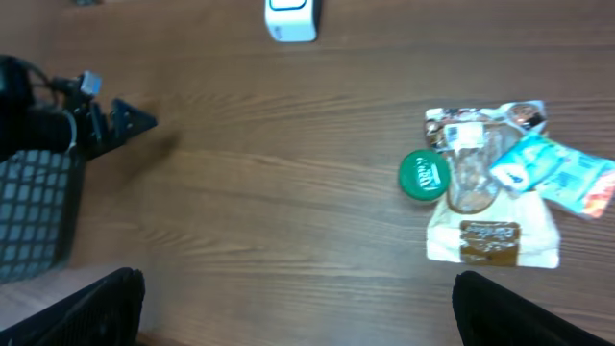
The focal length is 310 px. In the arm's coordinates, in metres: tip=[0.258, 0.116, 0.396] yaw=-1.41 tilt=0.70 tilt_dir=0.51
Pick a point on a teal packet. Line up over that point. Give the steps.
Teal packet: at (571, 176)
Going straight down, the gripper lands at: (379, 252)
Gap right in the picture ≈ 0.239 m
Gap up in the picture ≈ 0.095 m
Picture right, in the arm's axes = (cos(yaw), sin(yaw)) = (cos(-1.41), sin(-1.41)) = (0.160, -0.987)
Picture up, in the arm's axes = (-sin(yaw), cos(yaw)) = (0.987, 0.160)
Move = gap right × picture right + gap up × picture up = 0.239 × (0.160, -0.987) + 0.095 × (0.987, 0.160) = (0.132, -0.221) m
New position = tip + move = (0.258, 0.116) + (0.132, -0.221) = (0.390, -0.105) m
Distance to move = √(0.132² + (-0.221)²) = 0.257 m
Already lined up (within 0.02 m)? 0.257 ≥ 0.02, so no
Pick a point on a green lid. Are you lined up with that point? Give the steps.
Green lid: at (424, 168)
Going straight down, the gripper lands at: (379, 252)
Gap right in the picture ≈ 0.066 m
Gap up in the picture ≈ 0.107 m
Picture right, in the arm's axes = (cos(yaw), sin(yaw)) = (cos(-1.41), sin(-1.41)) = (0.160, -0.987)
Picture up, in the arm's axes = (-sin(yaw), cos(yaw)) = (0.987, 0.160)
Move = gap right × picture right + gap up × picture up = 0.066 × (0.160, -0.987) + 0.107 × (0.987, 0.160) = (0.116, -0.048) m
New position = tip + move = (0.258, 0.116) + (0.116, -0.048) = (0.374, 0.068) m
Distance to move = √(0.116² + (-0.048)²) = 0.126 m
Lined up (within 0.02 m)? 0.126 ≥ 0.02, so no
